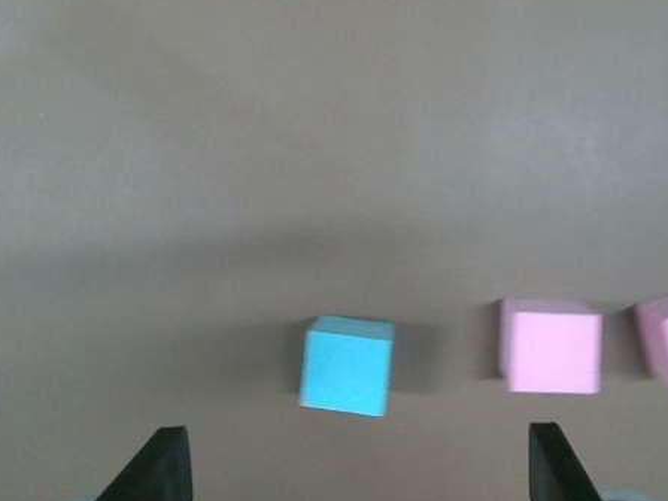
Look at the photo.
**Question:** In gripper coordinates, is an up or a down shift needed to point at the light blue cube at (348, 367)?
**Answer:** down

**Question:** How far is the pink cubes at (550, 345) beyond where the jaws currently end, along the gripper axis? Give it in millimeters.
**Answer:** 251 millimeters

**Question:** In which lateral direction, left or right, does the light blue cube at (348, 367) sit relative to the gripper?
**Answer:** left

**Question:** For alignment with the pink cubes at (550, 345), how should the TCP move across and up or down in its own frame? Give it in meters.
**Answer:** right: 0.124 meters; down: 0.059 meters

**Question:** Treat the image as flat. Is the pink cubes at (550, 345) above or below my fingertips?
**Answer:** above

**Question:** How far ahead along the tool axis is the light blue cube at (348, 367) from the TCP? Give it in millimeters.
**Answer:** 256 millimeters

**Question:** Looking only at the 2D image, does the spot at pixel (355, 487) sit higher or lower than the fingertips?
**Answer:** lower

